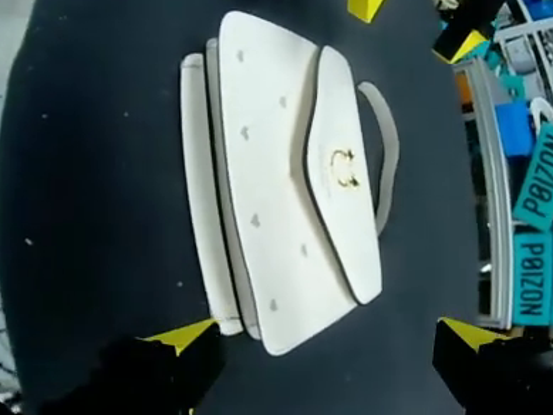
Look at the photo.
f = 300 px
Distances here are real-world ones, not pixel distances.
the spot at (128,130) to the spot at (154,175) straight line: 3 centimeters
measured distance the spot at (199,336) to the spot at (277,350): 8 centimeters
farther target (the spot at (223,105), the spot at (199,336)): The spot at (223,105)
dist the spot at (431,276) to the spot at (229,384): 31 centimeters
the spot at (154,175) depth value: 18 centimeters
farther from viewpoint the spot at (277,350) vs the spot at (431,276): The spot at (431,276)
